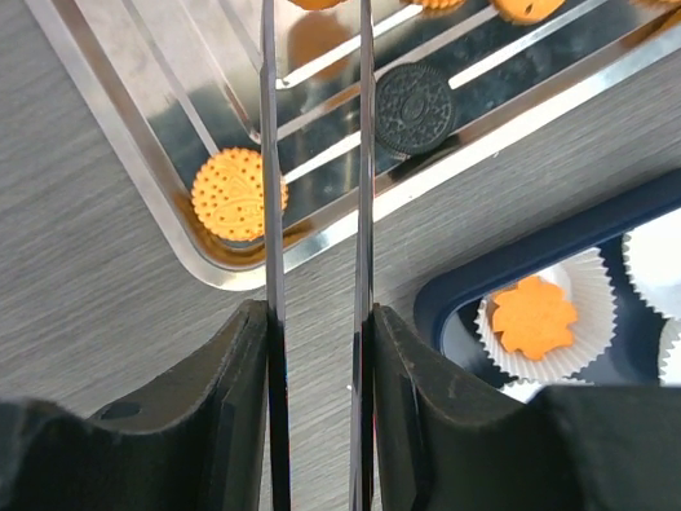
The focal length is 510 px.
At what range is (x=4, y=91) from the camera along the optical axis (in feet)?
0.867

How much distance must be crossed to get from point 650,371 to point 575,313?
0.066 meters

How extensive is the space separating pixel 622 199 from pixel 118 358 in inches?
11.11

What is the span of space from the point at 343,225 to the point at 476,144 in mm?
81

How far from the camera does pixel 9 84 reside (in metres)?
0.264

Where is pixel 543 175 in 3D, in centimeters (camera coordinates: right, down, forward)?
(11.0, -4.3, 27.5)

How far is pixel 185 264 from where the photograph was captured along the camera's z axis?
0.265 metres

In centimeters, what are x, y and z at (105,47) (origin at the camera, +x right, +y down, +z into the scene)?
(-12.4, -11.0, 26.3)

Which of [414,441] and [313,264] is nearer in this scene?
[414,441]

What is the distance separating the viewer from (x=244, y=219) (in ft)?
0.861

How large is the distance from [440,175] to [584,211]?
82 mm

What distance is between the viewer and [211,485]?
7.3 centimetres

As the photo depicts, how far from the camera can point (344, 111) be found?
0.269 metres

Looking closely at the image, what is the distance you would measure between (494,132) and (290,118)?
107mm

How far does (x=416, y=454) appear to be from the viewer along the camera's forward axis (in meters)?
0.078

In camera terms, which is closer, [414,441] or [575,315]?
[414,441]

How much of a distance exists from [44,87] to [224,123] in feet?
0.322

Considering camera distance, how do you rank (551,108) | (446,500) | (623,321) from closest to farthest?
(446,500), (551,108), (623,321)

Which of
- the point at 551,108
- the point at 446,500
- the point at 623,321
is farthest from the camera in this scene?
the point at 623,321

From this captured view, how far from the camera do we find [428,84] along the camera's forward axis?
255 millimetres

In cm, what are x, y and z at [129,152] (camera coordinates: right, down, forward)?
(-10.9, -5.4, 26.0)

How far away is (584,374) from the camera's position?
0.933 ft

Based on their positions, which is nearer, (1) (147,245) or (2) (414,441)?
(2) (414,441)
